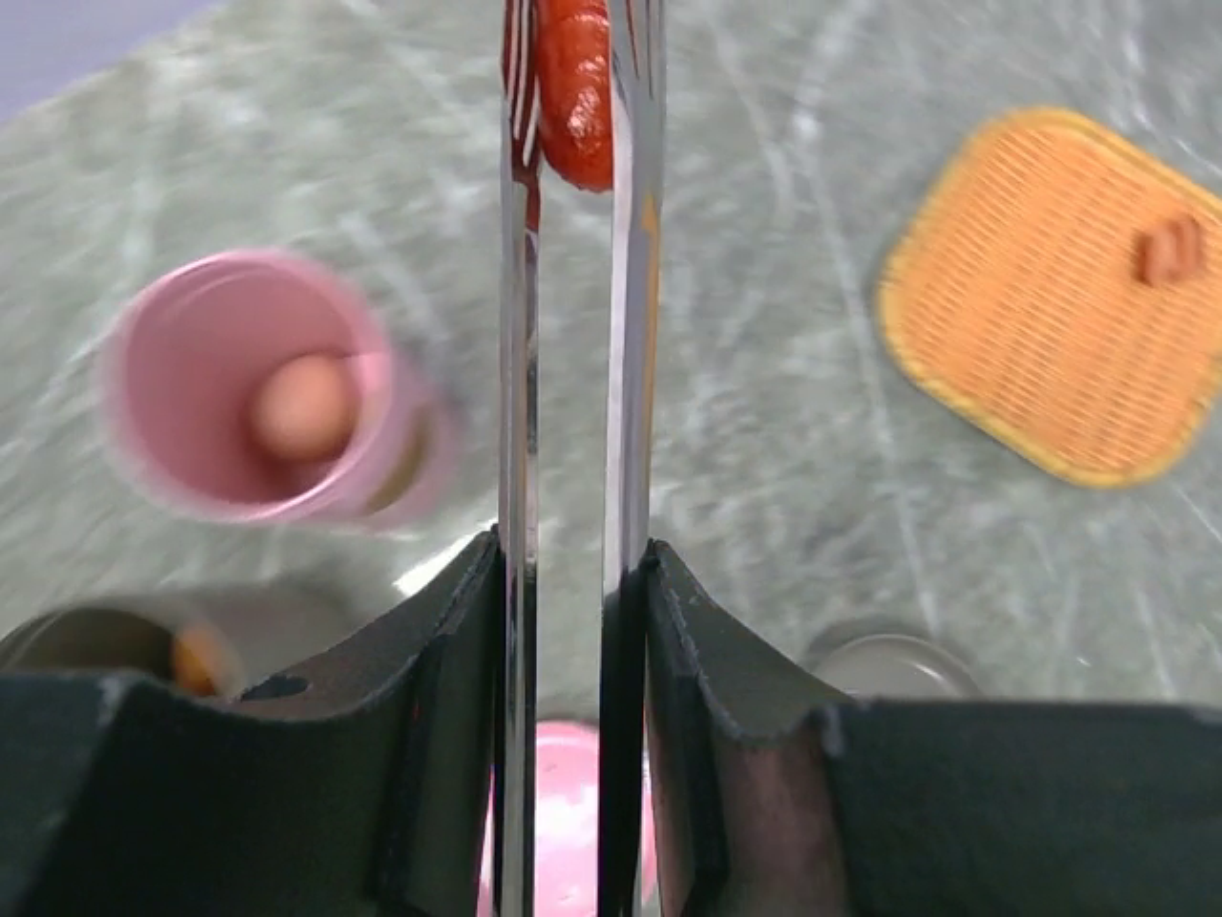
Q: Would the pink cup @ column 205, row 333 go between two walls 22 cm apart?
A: Yes
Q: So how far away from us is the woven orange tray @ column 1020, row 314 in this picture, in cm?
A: 44.7
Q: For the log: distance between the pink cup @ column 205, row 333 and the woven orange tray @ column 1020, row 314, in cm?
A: 44.1
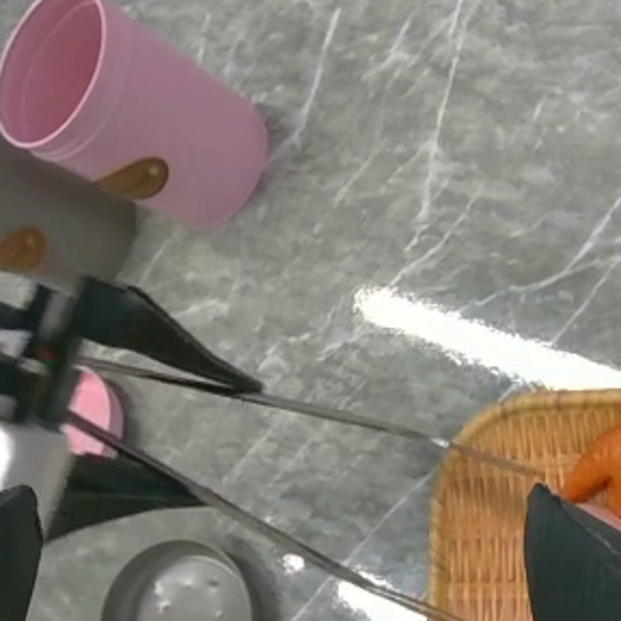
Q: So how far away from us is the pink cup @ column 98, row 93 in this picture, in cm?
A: 49.3
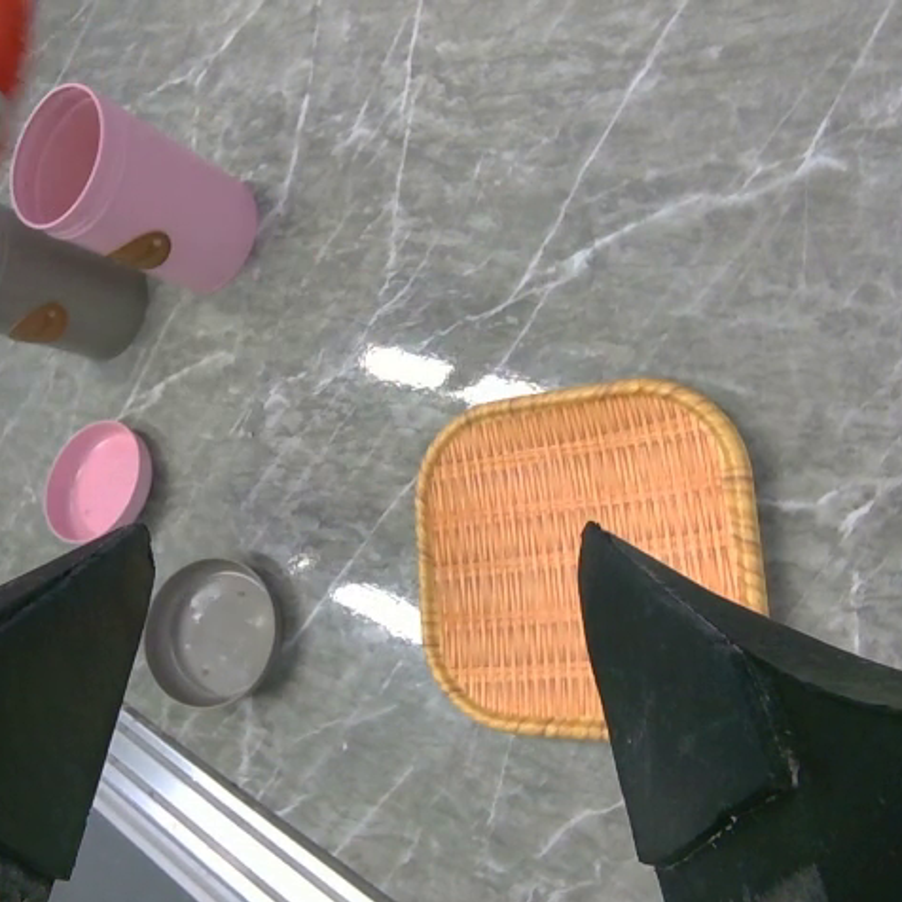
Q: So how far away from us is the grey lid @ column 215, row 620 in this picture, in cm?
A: 58.2
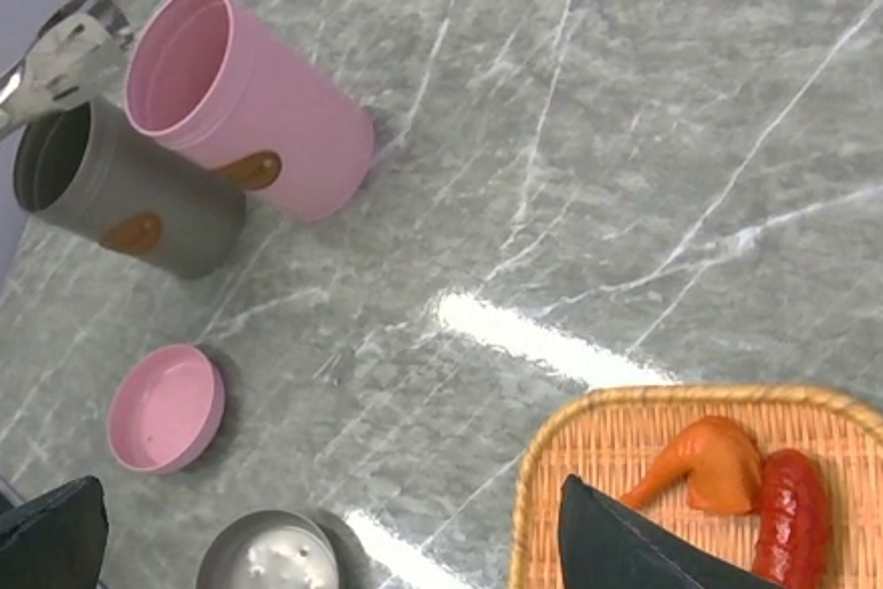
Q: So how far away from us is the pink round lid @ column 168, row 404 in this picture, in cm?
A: 67.8
